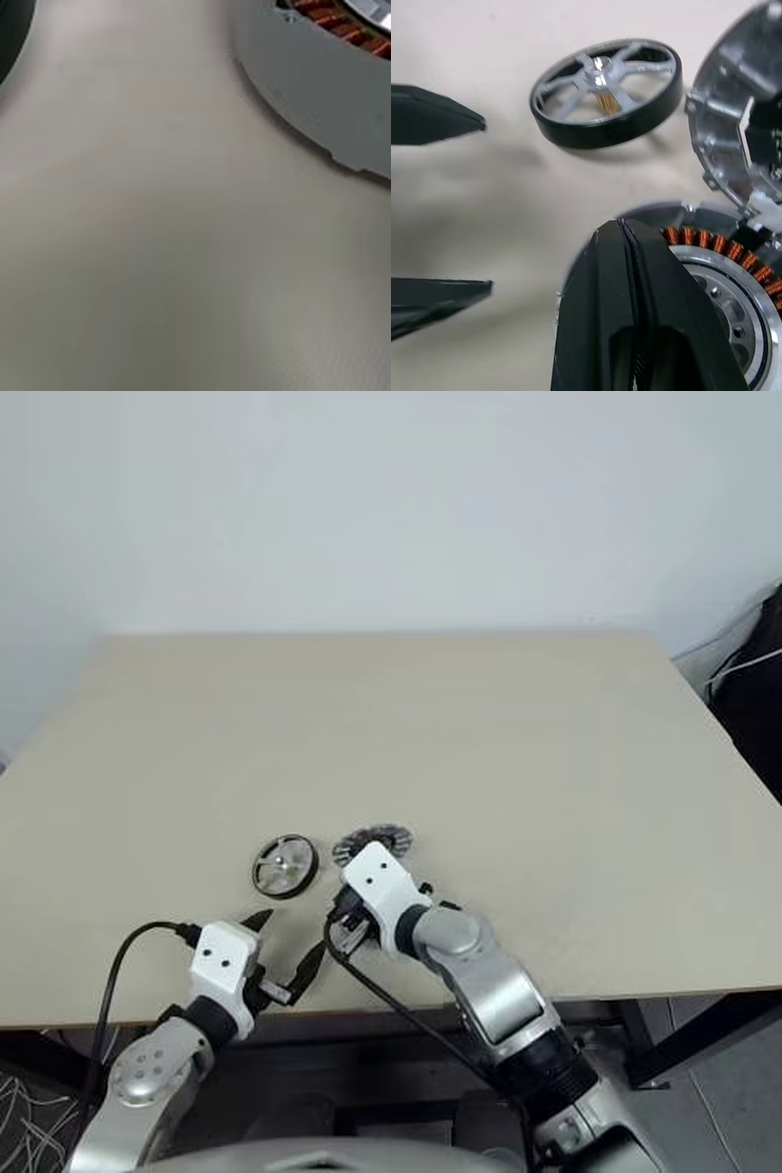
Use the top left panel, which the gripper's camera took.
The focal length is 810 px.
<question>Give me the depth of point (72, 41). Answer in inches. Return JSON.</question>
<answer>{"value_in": 6.8}</answer>
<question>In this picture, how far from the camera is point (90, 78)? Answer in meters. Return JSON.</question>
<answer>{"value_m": 0.165}</answer>
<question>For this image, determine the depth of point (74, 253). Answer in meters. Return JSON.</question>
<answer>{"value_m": 0.136}</answer>
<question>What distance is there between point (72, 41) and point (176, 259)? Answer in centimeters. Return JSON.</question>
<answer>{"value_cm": 6.2}</answer>
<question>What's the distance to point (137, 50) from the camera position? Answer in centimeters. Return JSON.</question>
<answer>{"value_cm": 17.1}</answer>
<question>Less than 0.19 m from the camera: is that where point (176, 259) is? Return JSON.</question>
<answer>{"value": true}</answer>
